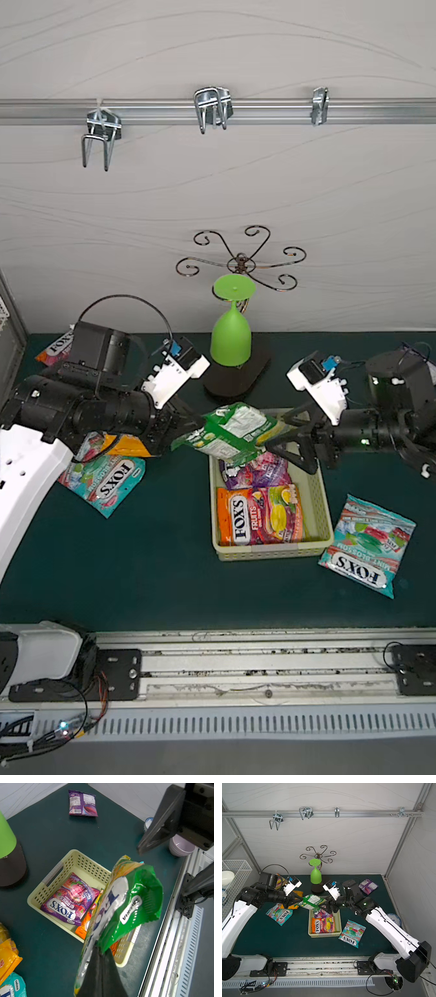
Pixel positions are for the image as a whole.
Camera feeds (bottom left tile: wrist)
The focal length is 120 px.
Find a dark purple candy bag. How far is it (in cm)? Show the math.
Location: (83, 803)
Endpoints: (69, 802), (95, 804)
Span in the image = √((95 − 69)² + (804 − 802)²) = 26 px
True span ≈ 12.1 cm
Depth = focal length × true span / span in the image = 120 × 12.1 / 26 = 55.8 cm
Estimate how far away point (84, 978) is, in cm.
6.6
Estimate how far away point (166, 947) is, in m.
0.41
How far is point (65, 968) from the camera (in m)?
0.33
